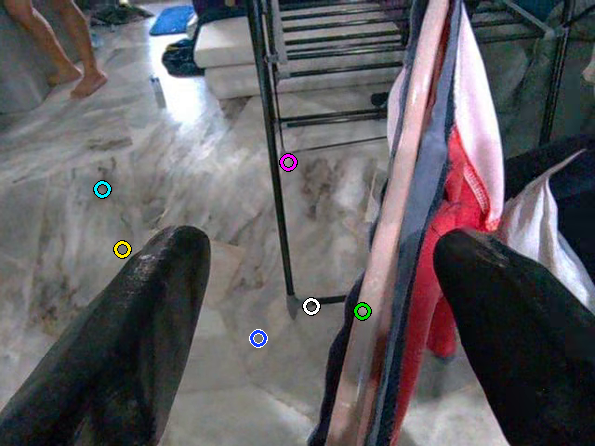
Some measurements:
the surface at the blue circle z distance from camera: 80.9 centimetres
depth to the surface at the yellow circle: 99.3 centimetres
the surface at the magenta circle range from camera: 117.7 centimetres
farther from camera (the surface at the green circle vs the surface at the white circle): the surface at the white circle
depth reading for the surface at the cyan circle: 115.7 centimetres
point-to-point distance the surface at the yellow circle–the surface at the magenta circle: 53.9 centimetres
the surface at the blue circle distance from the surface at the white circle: 13.7 centimetres
